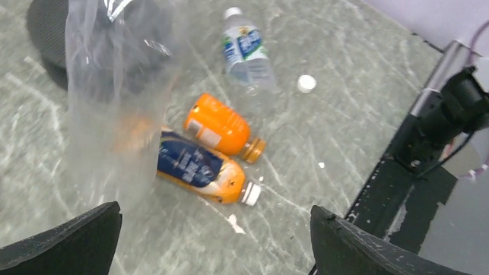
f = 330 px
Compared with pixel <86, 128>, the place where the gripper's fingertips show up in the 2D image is lower.
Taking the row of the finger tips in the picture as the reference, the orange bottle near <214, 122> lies above it.
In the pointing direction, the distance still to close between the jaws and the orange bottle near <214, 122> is 26.6 centimeters.
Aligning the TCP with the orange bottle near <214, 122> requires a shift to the left.
